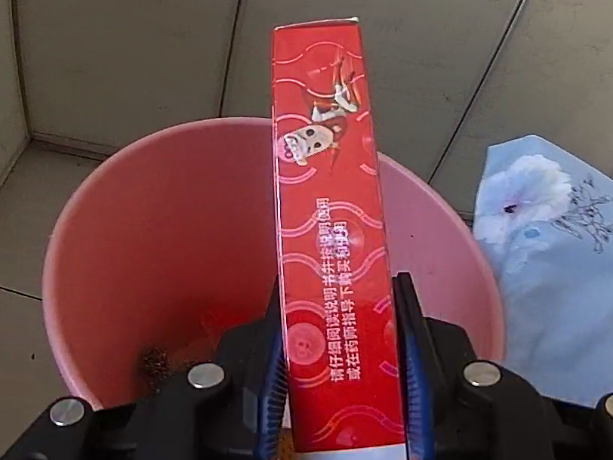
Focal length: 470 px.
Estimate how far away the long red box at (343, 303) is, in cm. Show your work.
Real size ≈ 2.3 cm
Edge pixels: (281, 309), (392, 299)
Size in pixels = √((392 - 281)² + (309 - 299)²) = 111 px
Distance from the camera = focal length · real size / size in pixels = 470 · 2.3 / 111 = 9.7 cm
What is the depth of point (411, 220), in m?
0.287
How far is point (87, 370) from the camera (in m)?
0.160
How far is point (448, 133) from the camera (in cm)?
79.9
